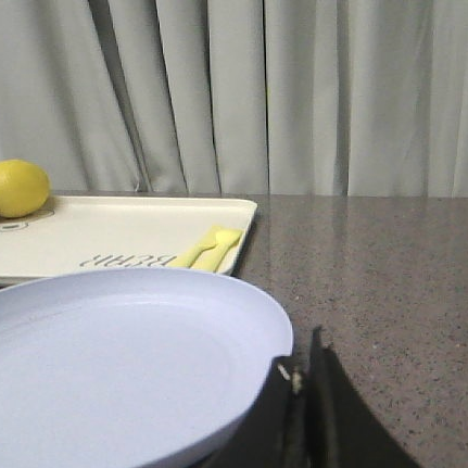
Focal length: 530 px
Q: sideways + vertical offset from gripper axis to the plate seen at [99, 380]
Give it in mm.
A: Left 118 mm and down 112 mm
